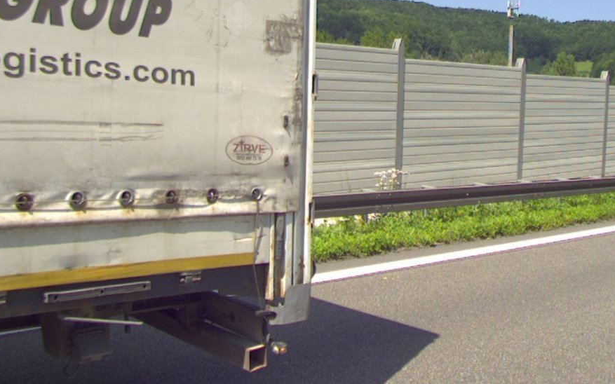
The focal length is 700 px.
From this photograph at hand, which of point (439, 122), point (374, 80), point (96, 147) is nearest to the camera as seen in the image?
point (96, 147)

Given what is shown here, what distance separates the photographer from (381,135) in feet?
41.0

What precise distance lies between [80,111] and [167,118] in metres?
0.38

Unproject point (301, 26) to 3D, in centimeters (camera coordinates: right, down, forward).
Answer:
(-2, -76, 326)

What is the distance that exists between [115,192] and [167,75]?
0.50 m

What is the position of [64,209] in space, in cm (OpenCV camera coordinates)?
(-90, 6, 261)

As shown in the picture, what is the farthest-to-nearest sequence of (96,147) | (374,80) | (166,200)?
(374,80), (166,200), (96,147)

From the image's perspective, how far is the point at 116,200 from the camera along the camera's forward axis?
2.76 meters

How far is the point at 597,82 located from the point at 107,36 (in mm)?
16926

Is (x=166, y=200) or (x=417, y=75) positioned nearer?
(x=166, y=200)

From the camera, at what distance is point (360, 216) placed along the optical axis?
9.97 meters

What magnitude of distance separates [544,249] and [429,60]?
4.94m

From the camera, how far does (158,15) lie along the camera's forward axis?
2.79 m

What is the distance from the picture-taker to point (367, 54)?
1204 centimetres

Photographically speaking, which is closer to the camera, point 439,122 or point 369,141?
point 369,141

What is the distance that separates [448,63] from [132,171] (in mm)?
11506

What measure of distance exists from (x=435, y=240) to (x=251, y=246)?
2.78m

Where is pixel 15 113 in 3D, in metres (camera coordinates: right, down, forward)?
(-1.04, -0.27, 2.50)

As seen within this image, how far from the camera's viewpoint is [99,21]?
2.64 m

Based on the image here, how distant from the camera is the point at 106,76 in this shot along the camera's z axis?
2.68 meters

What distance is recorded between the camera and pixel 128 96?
276 cm

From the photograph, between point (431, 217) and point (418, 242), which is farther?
point (431, 217)

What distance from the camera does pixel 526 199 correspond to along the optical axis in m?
12.5
